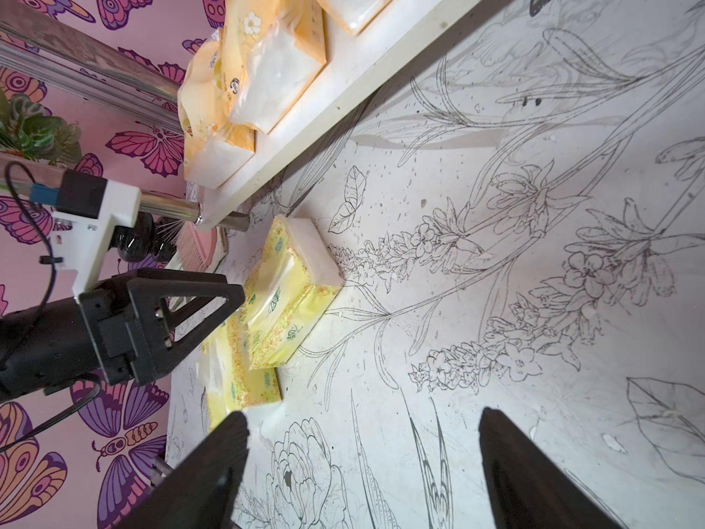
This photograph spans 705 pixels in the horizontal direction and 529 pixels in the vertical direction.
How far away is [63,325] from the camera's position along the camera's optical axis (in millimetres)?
220

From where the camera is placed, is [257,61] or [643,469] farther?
[257,61]

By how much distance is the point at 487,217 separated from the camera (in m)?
0.188

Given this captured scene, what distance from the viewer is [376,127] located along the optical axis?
0.273 metres

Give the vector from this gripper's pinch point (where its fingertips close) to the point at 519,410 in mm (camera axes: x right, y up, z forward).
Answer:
(89, -26, 67)

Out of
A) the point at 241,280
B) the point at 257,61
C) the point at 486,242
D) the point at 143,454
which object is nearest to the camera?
the point at 486,242

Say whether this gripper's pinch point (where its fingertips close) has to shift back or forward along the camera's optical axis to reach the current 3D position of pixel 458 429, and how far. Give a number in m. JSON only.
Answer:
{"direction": "forward", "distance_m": 0.090}

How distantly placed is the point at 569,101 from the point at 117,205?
0.318 m

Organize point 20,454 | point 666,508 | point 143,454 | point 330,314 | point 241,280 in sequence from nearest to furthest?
point 666,508, point 330,314, point 241,280, point 20,454, point 143,454

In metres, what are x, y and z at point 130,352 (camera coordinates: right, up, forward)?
(-0.160, -0.060, 0.222)

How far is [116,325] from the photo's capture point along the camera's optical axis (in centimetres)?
21.8

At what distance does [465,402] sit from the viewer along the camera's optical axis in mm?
185

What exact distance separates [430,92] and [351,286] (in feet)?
0.538

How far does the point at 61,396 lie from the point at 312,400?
0.573 meters

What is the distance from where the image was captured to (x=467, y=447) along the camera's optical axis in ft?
0.594

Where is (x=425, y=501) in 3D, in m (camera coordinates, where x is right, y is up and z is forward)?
(0.049, -0.146, 0.197)

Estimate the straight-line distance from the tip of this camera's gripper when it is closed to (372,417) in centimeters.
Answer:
15.6

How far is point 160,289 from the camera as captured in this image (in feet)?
0.710

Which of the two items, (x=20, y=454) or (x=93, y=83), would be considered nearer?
(x=20, y=454)

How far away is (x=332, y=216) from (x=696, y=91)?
25.1 cm

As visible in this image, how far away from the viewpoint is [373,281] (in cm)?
25.3

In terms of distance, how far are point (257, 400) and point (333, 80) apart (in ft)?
0.933

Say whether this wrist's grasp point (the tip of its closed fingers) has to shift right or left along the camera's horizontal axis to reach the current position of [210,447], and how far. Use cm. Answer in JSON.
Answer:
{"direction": "left", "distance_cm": 4.1}

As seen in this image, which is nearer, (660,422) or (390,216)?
(660,422)

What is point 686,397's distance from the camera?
118 mm

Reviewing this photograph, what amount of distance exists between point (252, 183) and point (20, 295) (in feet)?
1.841

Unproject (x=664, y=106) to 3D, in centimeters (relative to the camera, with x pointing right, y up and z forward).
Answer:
(14.6, 6.9, 13.2)
